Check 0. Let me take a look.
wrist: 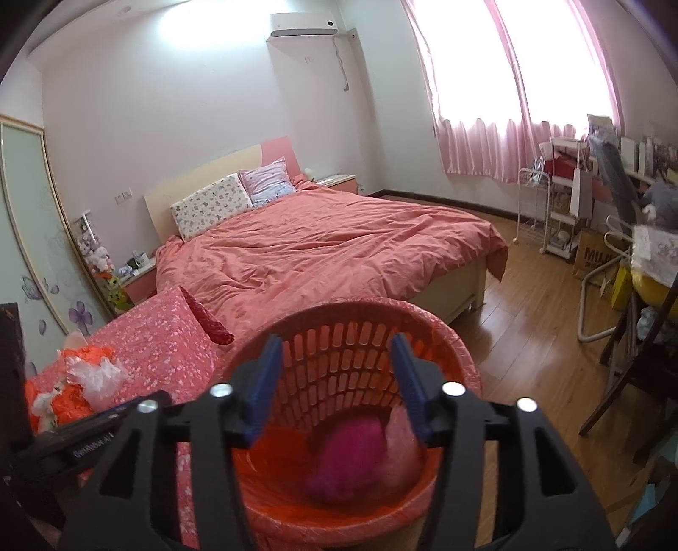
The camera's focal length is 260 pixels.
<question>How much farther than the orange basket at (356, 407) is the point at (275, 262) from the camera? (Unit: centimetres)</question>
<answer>65.8 cm</answer>
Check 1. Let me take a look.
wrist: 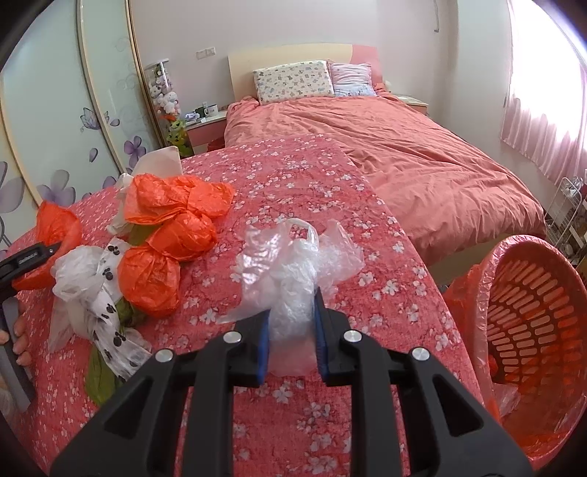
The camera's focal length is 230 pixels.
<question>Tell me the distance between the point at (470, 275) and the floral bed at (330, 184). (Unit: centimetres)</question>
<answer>18.0 cm</answer>
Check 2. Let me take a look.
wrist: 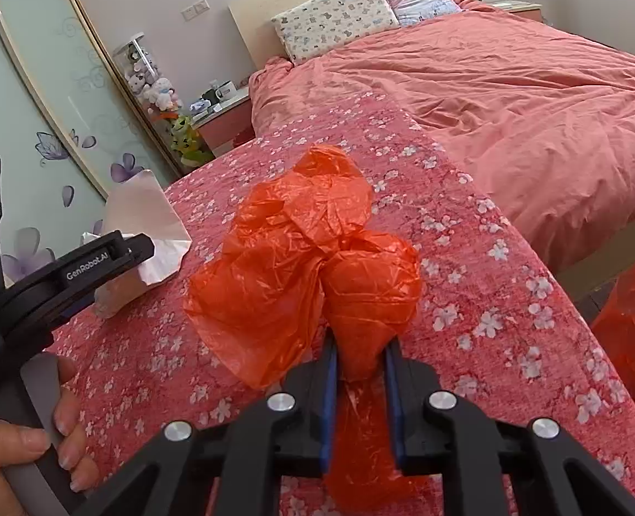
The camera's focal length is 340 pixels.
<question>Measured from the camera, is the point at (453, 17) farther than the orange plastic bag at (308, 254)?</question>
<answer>yes</answer>
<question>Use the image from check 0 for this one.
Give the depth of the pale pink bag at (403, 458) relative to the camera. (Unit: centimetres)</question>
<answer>29.0 cm</answer>
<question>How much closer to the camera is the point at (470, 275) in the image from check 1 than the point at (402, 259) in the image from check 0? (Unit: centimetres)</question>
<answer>64.4 cm</answer>
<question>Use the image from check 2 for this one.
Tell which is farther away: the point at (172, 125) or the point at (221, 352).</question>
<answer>the point at (172, 125)</answer>
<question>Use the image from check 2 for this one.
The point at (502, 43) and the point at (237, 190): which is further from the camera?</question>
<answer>the point at (502, 43)</answer>
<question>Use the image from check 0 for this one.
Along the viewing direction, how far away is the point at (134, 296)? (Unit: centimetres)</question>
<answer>168.3 cm</answer>
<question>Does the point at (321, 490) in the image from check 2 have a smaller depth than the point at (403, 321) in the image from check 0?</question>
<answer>yes</answer>
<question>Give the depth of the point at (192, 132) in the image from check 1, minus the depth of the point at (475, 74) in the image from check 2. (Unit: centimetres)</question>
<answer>81.5 cm</answer>
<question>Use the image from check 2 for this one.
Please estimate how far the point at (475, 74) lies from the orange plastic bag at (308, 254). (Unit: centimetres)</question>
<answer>104.9 cm</answer>
